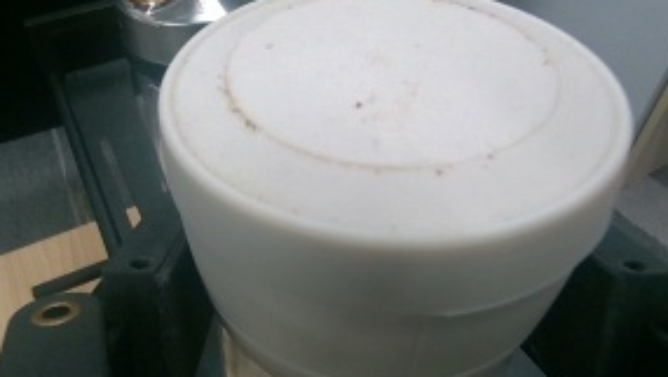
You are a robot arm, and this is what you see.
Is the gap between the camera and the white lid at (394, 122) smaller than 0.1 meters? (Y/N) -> Y.
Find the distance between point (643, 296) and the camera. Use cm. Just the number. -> 7.5
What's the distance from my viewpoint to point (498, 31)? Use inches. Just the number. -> 3.0
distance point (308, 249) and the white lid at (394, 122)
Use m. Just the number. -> 0.019
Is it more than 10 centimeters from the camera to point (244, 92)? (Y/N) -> N.
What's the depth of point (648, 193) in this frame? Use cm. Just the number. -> 152.0
